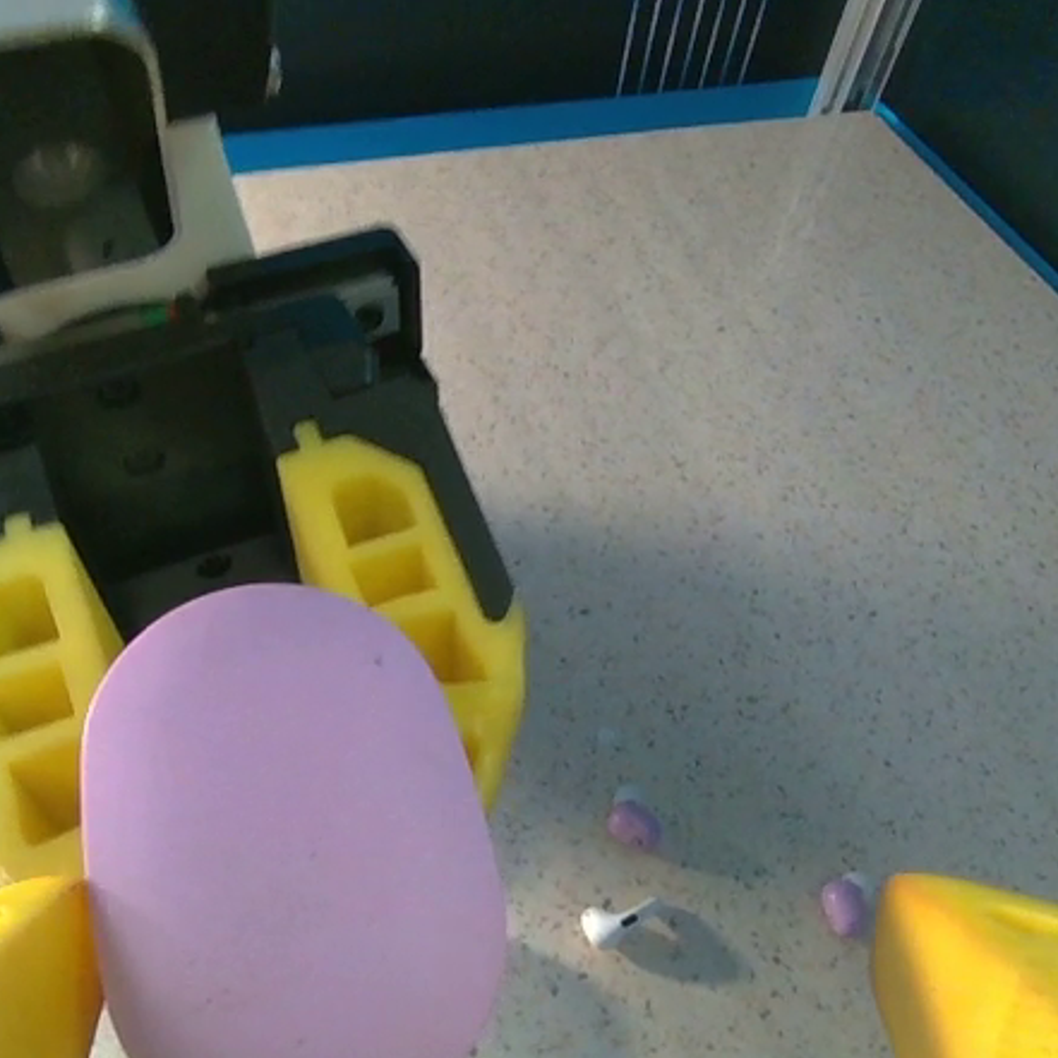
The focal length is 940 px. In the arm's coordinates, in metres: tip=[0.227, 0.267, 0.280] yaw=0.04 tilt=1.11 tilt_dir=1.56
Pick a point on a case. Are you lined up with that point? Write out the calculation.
Case: pixel (293, 860)
Going straight down, the gripper lands at: (488, 932)
Offset right in the image ≈ -0.020 m
Offset up in the image ≈ 0.006 m
Image right, in the arm's axes = (cos(yaw), sin(yaw)) = (cos(0.04), sin(0.04)) = (0.999, 0.040)
Image up, in the arm's axes = (-sin(yaw), cos(yaw)) = (-0.040, 0.999)
Move = offset right * image right + offset up * image up = -0.020 * (0.999, 0.040) + 0.006 * (-0.040, 0.999) = (-0.020, 0.005) m
New position = tip + move = (0.227, 0.267) + (-0.020, 0.005) = (0.207, 0.272) m
Distance to move = sqrt((-0.020)^2 + 0.005^2) = 0.021 m
Lined up (within 0.02 m)? 0.021 >= 0.02, so no
